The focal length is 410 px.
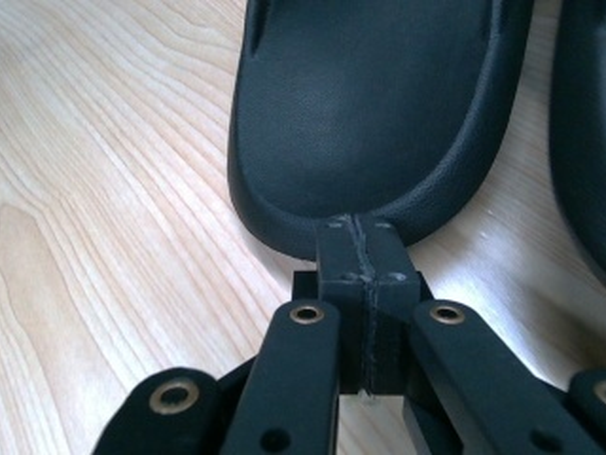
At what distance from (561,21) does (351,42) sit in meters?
0.06

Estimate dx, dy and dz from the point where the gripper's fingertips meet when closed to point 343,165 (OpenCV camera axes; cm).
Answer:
(-0.2, -2.3, 0.1)

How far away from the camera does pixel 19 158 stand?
20.6 centimetres

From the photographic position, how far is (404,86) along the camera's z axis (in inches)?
4.57

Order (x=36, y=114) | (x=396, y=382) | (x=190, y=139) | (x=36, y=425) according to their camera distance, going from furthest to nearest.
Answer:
(x=36, y=114), (x=190, y=139), (x=36, y=425), (x=396, y=382)

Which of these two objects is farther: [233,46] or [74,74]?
[74,74]

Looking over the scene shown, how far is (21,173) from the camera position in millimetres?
200

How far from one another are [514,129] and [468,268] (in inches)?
2.06

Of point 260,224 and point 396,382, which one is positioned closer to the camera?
point 396,382

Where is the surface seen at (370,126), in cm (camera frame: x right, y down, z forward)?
(1.9, -2.9, 11.7)

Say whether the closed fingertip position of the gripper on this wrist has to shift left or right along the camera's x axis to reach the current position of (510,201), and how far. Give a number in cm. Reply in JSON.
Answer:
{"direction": "right", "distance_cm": 5.0}

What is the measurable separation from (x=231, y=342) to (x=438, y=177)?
7.9cm

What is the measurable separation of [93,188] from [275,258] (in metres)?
0.10

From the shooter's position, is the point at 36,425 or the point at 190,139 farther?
the point at 190,139

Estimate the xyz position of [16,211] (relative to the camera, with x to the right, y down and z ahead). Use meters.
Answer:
(-0.128, -0.007, 0.188)

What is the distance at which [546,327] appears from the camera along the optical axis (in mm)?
105

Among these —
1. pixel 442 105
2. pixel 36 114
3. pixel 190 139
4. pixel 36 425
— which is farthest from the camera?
pixel 36 114

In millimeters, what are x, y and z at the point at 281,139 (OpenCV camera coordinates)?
(-7, -27, 128)

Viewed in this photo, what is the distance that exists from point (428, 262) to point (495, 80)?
2.11 inches

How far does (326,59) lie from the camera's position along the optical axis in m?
0.14

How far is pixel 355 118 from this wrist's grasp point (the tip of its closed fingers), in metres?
0.04

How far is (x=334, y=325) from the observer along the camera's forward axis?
68 millimetres

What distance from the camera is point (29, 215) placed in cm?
18.4

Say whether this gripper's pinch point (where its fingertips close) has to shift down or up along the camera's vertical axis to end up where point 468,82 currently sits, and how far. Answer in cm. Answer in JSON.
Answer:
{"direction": "up", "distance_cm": 4.1}

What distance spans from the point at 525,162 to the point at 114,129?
0.17 meters

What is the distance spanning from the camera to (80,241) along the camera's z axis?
0.550 feet

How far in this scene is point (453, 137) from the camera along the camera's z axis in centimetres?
9.2
